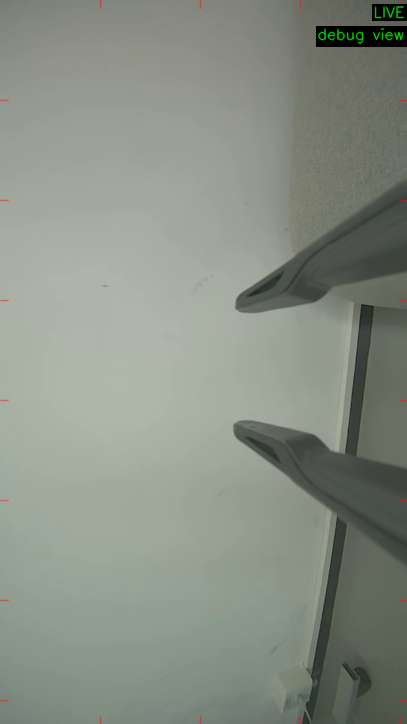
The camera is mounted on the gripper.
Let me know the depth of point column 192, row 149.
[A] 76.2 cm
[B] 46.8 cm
B
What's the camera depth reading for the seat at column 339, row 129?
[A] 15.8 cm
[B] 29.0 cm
B
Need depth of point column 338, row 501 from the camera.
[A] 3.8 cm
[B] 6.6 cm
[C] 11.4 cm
B
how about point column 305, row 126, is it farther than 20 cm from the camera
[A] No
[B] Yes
B
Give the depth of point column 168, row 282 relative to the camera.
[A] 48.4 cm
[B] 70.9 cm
A
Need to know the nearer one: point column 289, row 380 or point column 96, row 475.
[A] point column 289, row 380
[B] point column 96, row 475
B
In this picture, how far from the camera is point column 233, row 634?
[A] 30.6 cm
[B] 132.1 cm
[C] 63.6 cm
C
